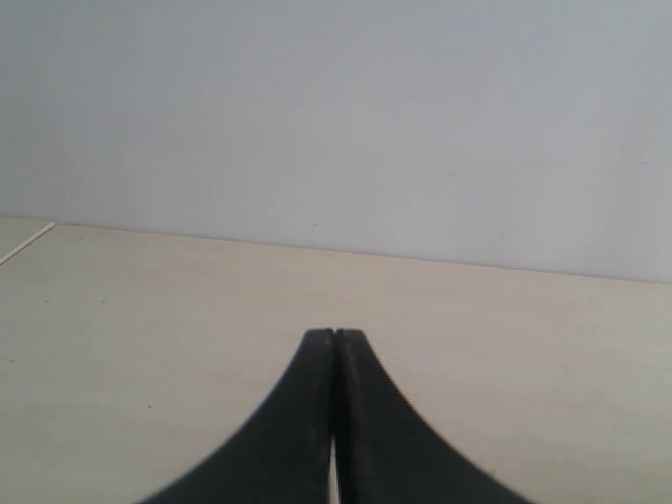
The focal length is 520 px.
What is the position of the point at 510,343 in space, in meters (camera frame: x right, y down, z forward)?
(0.180, 0.117, 0.529)

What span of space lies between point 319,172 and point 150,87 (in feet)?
0.727

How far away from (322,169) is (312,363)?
55.5 centimetres

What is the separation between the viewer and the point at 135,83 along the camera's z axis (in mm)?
609

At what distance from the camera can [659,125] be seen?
0.590 m

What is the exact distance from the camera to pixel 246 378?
44.6 centimetres

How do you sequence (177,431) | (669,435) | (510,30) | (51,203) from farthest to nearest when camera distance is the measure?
(51,203) > (510,30) > (669,435) > (177,431)

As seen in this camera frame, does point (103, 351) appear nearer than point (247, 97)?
Yes

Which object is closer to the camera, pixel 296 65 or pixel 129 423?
pixel 129 423

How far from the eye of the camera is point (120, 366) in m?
0.447

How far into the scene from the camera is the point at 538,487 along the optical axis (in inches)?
14.54

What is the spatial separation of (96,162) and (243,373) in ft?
1.217

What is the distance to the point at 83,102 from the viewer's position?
24.60 inches

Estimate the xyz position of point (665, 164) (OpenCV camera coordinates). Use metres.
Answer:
(0.387, -0.075, 0.611)

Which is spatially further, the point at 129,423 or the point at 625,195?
the point at 625,195

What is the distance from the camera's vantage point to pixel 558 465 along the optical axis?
38.9 cm

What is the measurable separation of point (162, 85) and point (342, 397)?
589 millimetres

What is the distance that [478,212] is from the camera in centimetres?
65.7

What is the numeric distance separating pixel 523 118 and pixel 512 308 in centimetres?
21.8

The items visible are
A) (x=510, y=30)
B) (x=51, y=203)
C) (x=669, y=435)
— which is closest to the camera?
(x=669, y=435)

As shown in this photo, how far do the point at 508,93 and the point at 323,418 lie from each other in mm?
570

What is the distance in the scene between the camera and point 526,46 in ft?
1.835

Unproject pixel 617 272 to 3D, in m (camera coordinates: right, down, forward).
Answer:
(0.372, 0.057, 0.685)
